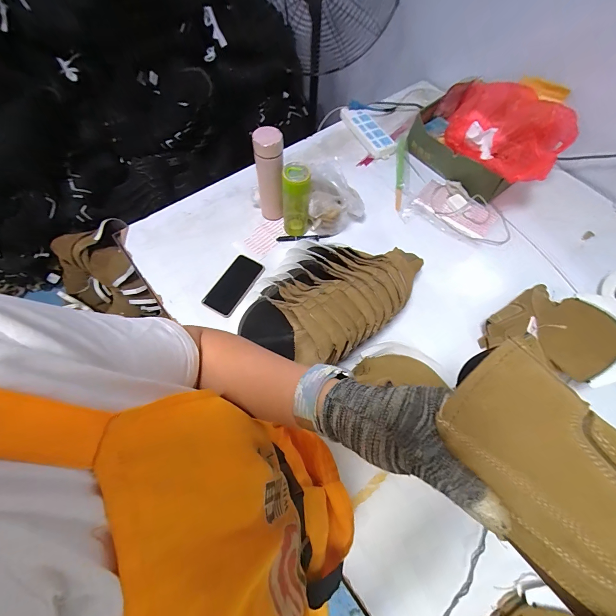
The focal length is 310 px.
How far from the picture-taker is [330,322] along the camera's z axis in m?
0.557

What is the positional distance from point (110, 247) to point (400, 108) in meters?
1.281

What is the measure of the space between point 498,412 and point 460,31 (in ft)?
5.556

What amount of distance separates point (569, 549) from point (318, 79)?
1577mm

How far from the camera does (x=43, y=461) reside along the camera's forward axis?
6.17 inches

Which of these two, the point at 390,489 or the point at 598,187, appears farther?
the point at 598,187

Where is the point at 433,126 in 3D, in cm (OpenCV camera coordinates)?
(40.4, -58.5, 100.7)

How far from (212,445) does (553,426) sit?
0.229 m

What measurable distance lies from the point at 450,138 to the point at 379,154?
0.209 m

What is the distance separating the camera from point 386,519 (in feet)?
1.918

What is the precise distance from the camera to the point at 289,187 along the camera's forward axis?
0.716 m

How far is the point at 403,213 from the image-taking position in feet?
2.967

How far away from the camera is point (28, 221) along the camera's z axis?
135.1 cm

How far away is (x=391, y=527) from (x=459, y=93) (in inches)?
47.15

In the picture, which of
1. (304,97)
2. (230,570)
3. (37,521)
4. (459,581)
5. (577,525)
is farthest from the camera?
(304,97)

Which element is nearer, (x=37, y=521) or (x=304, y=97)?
(x=37, y=521)

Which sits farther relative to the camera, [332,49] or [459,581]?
[332,49]

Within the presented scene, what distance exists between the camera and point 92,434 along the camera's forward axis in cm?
17.2

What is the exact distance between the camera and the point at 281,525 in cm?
28.6

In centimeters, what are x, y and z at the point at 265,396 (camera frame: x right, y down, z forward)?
(-4.2, 8.8, 31.1)

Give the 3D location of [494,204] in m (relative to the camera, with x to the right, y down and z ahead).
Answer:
(0.564, -0.314, 0.944)

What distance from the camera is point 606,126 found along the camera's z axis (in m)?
1.535

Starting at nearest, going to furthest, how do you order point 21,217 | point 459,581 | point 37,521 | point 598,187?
point 37,521, point 459,581, point 598,187, point 21,217
